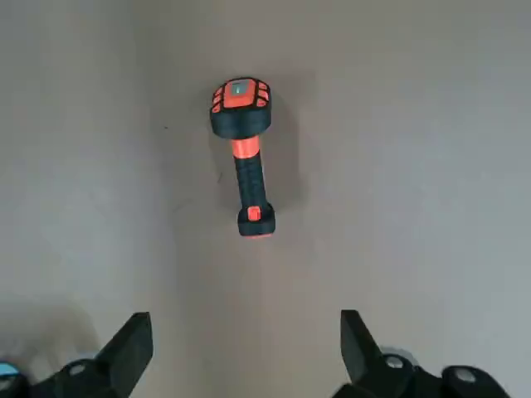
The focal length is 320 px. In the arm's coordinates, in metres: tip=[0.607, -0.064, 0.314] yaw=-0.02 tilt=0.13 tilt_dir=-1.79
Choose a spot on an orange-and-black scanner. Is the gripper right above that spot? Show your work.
Orange-and-black scanner: at (241, 111)
Where the gripper would land: (265, 195)
Gap right in the image ~ -0.025 m
Gap up in the image ~ 0.100 m
Image right, in the arm's axes = (cos(yaw), sin(yaw)) = (cos(-0.02), sin(-0.02)) = (1.000, -0.020)
Image up, in the arm's axes = (-sin(yaw), cos(yaw)) = (0.020, 1.000)
Move = gap right * image right + gap up * image up = -0.025 * (1.000, -0.020) + 0.100 * (0.020, 1.000) = (-0.023, 0.101) m
Target = tip + move = (0.607, -0.064) + (-0.023, 0.101) = (0.584, 0.037) m
Length of the move = sqrt((-0.023)**2 + 0.101**2) = 0.104 m
Lined up (within 0.02 m)? 0.104 >= 0.02, so no
